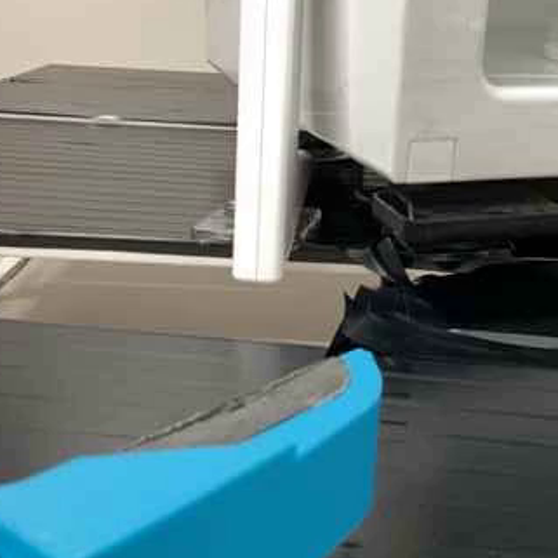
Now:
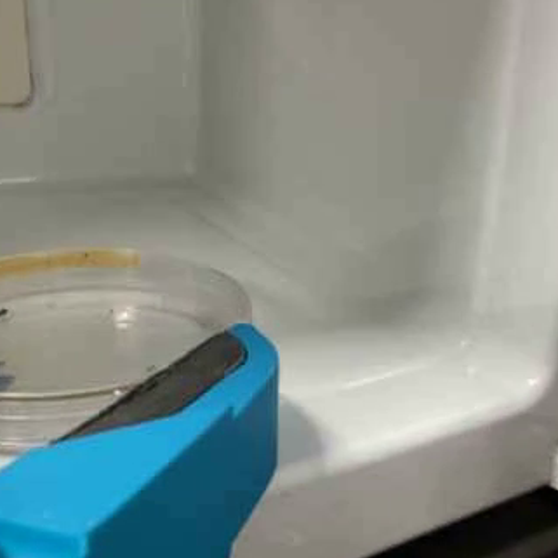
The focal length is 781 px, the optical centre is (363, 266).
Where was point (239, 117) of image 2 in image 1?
out of view
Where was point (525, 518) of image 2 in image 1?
out of view
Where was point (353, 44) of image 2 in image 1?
out of view
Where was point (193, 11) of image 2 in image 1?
out of view
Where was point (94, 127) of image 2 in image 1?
out of view
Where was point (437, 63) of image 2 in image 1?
out of view
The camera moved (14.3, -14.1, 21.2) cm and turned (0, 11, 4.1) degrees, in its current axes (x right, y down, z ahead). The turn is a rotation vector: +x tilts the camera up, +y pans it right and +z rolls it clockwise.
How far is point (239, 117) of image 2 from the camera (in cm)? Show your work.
In image 1: out of view, so can't triangulate
Depth ≈ 36.6 cm
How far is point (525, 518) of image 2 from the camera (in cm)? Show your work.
In image 1: out of view, so can't triangulate
Depth ≈ 23.7 cm
